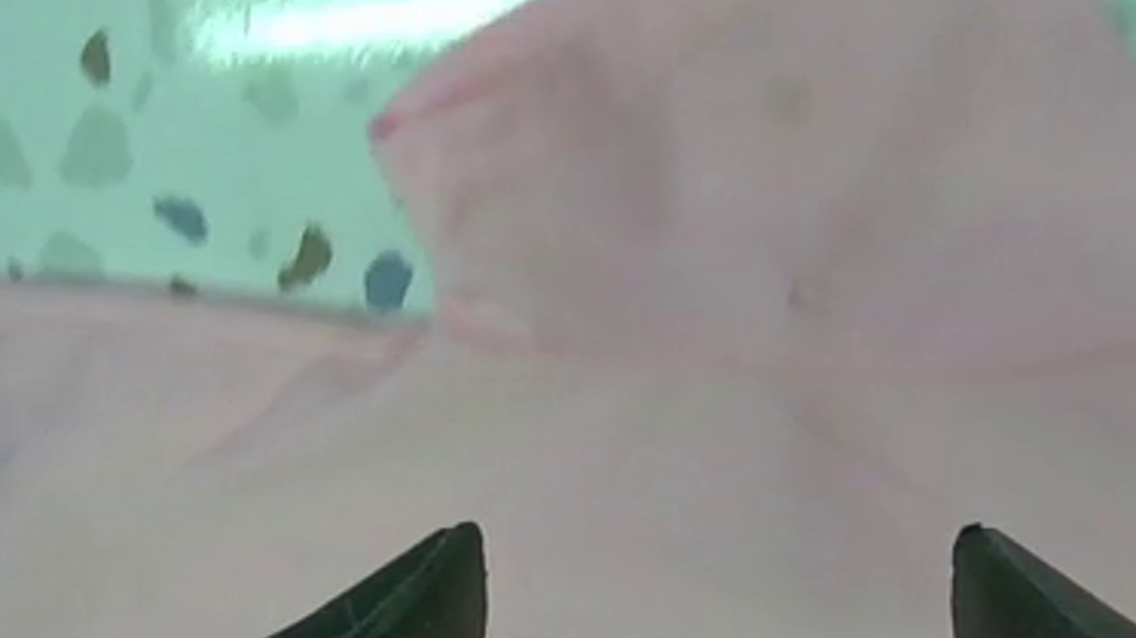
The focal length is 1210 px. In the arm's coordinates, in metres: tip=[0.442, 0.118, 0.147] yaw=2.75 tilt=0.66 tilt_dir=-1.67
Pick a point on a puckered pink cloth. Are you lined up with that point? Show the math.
Puckered pink cloth: at (813, 212)
Spot straight below the gripper: (848, 352)
Gap right in the picture ≈ -0.009 m
Gap up in the picture ≈ 0.031 m
Picture right, in the arm's axes = (cos(yaw), sin(yaw)) = (cos(2.75), sin(2.75)) = (-0.924, 0.382)
Picture up, in the arm's axes = (-sin(yaw), cos(yaw)) = (-0.382, -0.924)
Move = gap right × picture right + gap up × picture up = -0.009 × (-0.924, 0.382) + 0.031 × (-0.382, -0.924) = (-0.004, -0.032) m
Target = tip + move = (0.442, 0.118) + (-0.004, -0.032) = (0.438, 0.086) m
Length of the move = √((-0.004)² + (-0.032)²) = 0.032 m
Lined up (within 0.02 m)? 0.032 ≥ 0.02, so no
